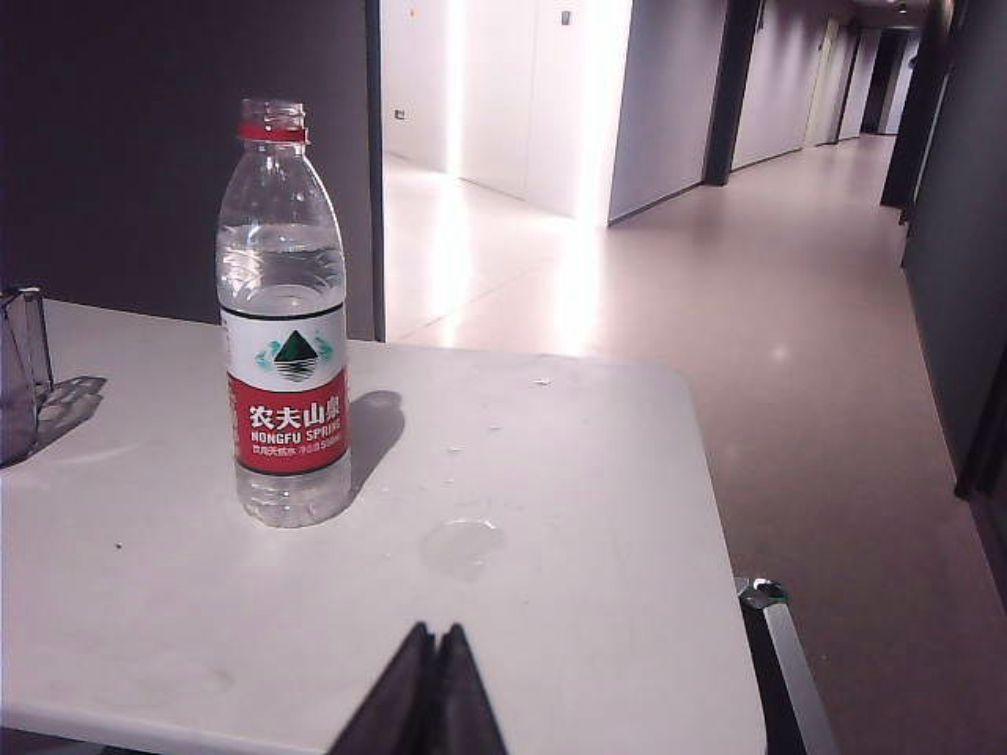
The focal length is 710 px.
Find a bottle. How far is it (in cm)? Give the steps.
Pixel: (280, 268)
Edges: (275, 100), (289, 526)
Size in the image = sqrt((289 - 275)^2 + (526 - 100)^2) = 426 px
Real size ≈ 22.7 cm
Depth = focal length * real size / size in the image = 710 * 22.7 / 426 = 37.8 cm
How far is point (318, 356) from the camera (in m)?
0.375
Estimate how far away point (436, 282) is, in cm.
395.5
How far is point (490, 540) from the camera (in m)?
0.411
